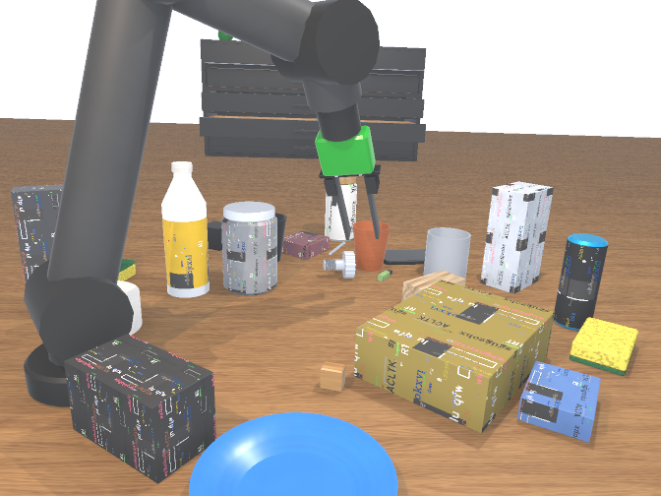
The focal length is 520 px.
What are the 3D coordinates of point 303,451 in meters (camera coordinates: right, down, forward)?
(-0.025, 0.190, 0.489)

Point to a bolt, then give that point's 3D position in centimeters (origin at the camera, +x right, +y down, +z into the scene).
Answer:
(342, 264), at (2.2, 2.8, 91.4)

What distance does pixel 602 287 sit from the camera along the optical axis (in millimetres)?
923

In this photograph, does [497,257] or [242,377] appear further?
[497,257]

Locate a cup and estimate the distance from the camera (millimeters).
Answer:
(370, 246), 942 millimeters

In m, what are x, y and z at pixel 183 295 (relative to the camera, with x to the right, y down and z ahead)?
(-0.231, 0.075, 0.823)

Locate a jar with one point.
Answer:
(332,211)

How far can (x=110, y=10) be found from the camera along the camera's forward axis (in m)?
0.497

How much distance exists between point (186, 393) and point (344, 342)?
284mm

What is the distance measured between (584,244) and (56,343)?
662 millimetres

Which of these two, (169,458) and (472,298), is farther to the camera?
(472,298)

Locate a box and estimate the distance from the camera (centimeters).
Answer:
(305, 244), 101.2 centimeters

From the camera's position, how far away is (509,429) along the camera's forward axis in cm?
53.6

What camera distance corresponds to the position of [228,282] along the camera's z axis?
0.839m

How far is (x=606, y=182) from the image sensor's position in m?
1.944

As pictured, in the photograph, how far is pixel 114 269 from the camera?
0.561 m

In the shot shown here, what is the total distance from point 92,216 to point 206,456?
26.0 cm

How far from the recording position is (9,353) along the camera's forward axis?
64.7cm

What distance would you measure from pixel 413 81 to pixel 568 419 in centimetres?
186.0

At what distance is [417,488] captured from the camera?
455mm
